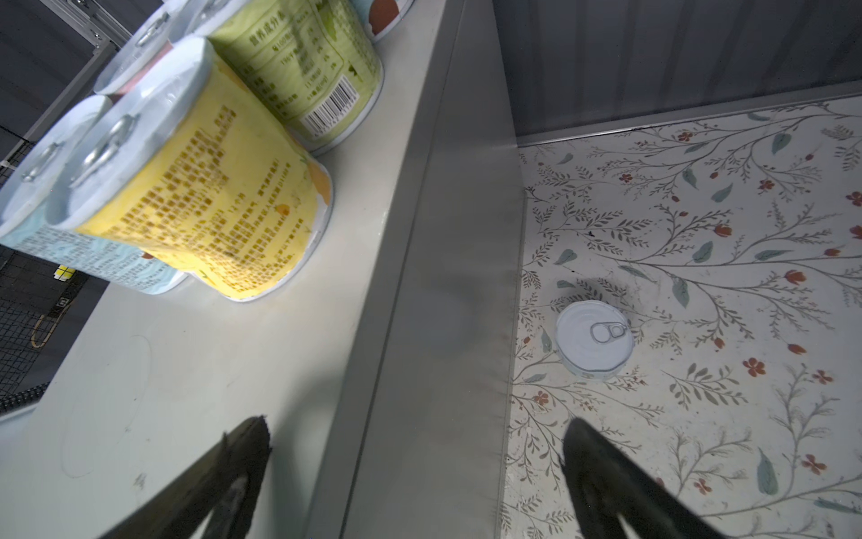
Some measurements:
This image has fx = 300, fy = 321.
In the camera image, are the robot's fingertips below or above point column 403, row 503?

above

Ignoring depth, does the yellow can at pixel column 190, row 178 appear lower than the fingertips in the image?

no

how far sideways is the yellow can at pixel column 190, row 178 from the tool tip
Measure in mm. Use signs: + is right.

-65

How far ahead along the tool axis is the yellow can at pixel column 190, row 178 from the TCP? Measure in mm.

30

